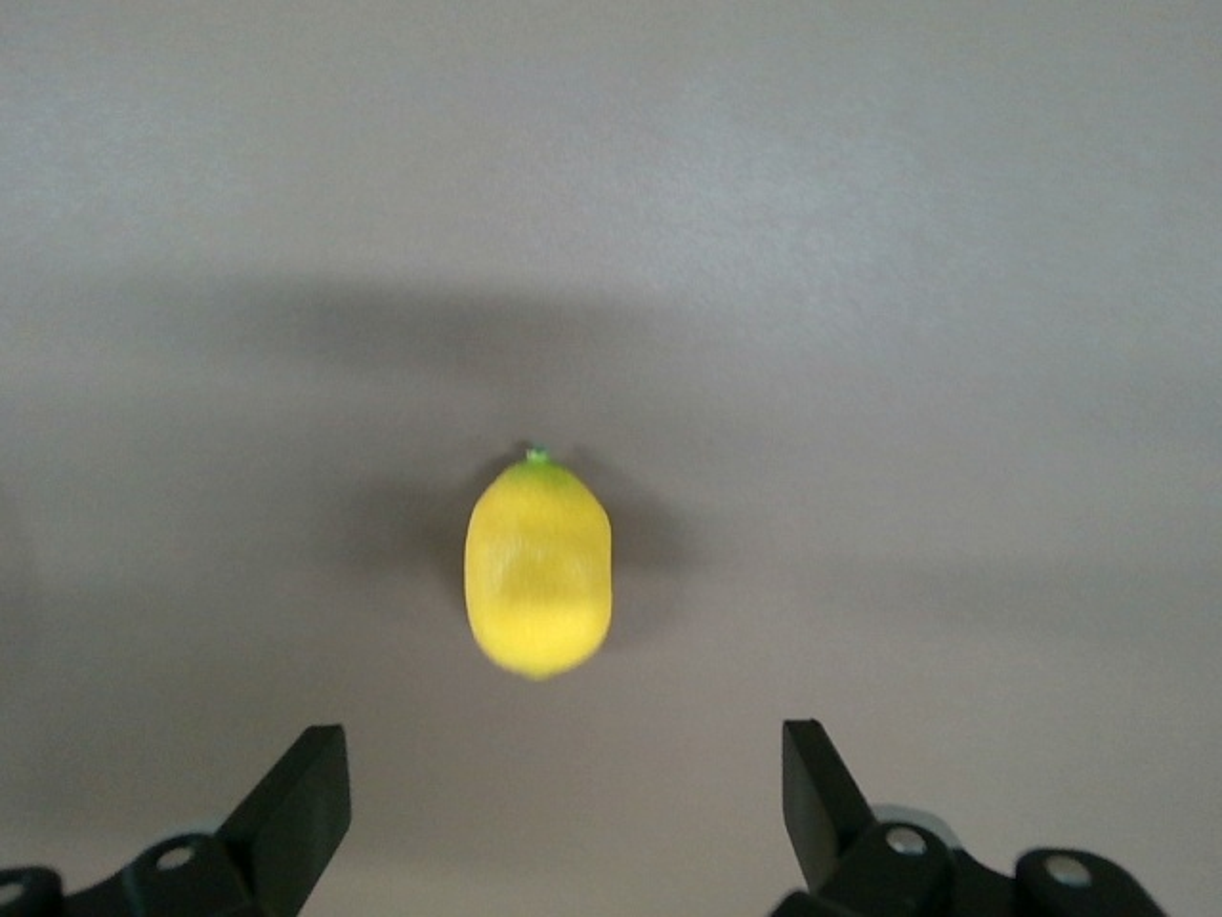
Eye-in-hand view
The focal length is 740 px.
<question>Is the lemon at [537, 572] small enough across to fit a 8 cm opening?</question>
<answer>yes</answer>
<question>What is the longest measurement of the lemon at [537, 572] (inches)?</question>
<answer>4 in</answer>
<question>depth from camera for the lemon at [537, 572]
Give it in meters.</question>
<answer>0.27 m</answer>
